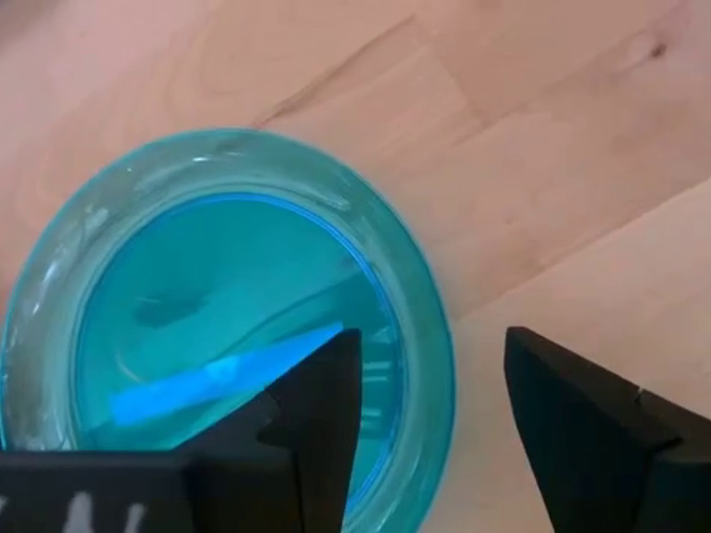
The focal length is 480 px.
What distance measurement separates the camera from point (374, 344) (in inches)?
6.08

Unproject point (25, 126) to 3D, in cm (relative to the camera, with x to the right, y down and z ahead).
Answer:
(-13.5, -5.8, 20.5)

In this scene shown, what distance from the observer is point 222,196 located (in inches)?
6.79

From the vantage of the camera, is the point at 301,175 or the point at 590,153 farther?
the point at 301,175

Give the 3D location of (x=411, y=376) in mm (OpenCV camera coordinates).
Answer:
(18, 35, 150)

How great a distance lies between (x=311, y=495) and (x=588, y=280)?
10.8 centimetres

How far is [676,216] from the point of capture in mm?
135

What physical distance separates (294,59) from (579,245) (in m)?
0.118

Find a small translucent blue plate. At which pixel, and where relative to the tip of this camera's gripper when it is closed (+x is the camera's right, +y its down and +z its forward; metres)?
[221, 341], offset (-0.063, 0.005, 0.059)

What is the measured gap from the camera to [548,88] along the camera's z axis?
0.490 feet

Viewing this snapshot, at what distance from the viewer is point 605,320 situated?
0.137 meters

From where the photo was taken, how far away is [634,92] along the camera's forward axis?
0.142 m

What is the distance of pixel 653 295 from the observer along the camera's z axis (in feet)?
0.441

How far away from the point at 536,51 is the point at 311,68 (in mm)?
77

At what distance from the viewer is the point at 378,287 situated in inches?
6.14

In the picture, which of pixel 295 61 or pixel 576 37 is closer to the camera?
pixel 576 37

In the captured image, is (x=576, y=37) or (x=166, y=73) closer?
(x=576, y=37)

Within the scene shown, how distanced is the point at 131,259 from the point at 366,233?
8.8 cm
